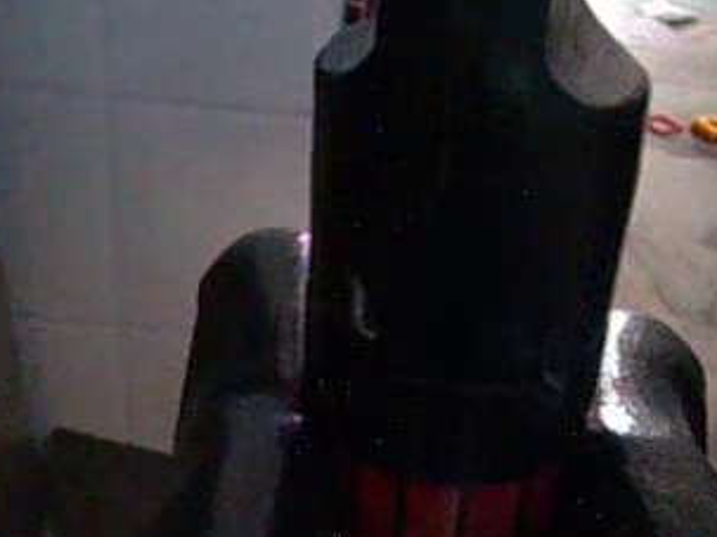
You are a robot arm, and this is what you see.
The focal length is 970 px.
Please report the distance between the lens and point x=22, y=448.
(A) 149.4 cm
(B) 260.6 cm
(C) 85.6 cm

(C) 85.6 cm

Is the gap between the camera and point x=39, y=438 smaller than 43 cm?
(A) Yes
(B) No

(B) No

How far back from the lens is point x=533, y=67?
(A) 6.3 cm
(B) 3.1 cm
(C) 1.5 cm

(A) 6.3 cm

